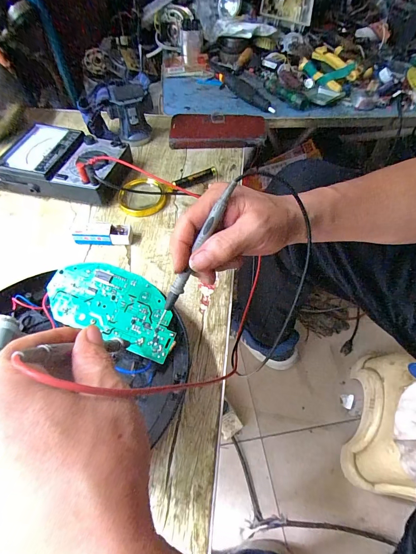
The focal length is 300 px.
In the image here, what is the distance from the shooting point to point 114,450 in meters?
0.130

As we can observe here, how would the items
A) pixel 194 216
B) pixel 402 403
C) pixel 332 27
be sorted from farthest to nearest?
pixel 332 27 > pixel 402 403 > pixel 194 216

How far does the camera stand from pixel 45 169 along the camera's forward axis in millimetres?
424

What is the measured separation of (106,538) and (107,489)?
1.4cm

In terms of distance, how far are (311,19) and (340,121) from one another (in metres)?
0.300

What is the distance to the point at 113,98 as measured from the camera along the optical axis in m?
0.467

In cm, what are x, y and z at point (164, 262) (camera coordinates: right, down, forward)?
(-5.5, -1.9, 38.7)

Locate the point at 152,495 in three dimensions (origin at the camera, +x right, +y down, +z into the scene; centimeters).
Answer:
(-4.7, 18.4, 25.7)

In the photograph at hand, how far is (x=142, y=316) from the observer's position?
0.307 meters

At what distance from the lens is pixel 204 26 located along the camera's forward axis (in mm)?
690

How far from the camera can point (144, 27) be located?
753 millimetres

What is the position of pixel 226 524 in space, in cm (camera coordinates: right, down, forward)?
(3.7, 49.9, 61.2)

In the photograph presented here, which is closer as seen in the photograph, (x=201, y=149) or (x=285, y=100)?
(x=201, y=149)

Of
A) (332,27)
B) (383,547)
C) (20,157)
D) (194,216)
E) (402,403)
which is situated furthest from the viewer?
(332,27)

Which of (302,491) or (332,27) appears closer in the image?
(302,491)

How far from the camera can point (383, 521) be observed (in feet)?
2.006

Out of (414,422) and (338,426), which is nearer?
(414,422)

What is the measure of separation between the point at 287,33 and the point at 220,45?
16.1cm

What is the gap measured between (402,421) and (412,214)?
1.123ft

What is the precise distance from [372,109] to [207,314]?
58.8 cm

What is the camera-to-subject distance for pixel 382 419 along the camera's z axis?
58.2 cm

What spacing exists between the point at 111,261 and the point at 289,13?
0.782 metres

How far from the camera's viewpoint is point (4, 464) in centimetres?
11.4
